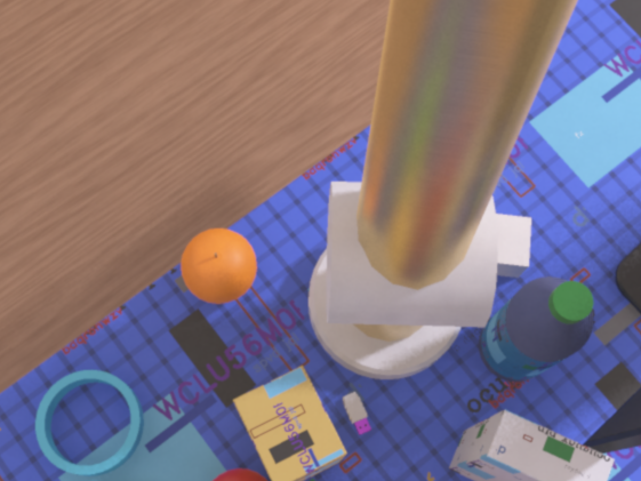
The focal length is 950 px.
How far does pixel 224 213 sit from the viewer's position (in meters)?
1.60

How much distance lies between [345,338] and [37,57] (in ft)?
3.47

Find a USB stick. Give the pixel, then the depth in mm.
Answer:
(357, 413), 858 mm

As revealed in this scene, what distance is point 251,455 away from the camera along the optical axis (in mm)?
853

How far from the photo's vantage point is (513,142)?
523mm

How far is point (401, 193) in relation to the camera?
1.841 ft

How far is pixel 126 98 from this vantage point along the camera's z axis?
5.428 ft

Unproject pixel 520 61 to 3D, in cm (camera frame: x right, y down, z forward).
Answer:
(9.0, -8.1, 43.0)

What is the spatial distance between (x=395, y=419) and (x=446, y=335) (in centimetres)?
9.1

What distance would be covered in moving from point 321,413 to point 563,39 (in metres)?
0.48

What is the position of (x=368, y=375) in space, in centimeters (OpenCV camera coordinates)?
(4.4, 12.2, 86.2)

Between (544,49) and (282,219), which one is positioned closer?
(544,49)

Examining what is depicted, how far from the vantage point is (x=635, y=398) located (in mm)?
751

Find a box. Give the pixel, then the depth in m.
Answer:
(531,464), 0.690 m

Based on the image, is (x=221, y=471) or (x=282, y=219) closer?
(x=221, y=471)

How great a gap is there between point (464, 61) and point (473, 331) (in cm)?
49.9

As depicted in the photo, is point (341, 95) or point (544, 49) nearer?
point (544, 49)

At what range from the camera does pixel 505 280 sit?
35.69 inches

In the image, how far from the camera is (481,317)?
0.70 m
